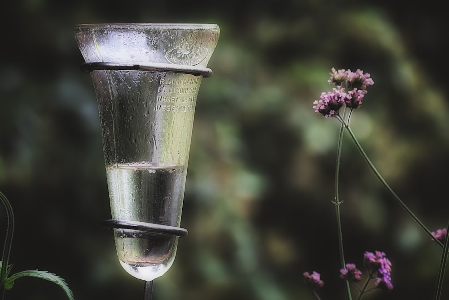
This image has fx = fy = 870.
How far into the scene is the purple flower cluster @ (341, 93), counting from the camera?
Roughly 62.6 centimeters.
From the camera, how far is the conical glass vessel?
Roughly 55.8 centimeters.
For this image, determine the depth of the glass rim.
Roughly 54.7 centimeters.
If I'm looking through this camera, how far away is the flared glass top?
Roughly 55.0 centimeters.
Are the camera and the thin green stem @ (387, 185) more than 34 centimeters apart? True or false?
True.
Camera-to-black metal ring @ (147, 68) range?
Roughly 54.3 centimeters.
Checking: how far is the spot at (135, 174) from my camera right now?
Roughly 55.8 centimeters.
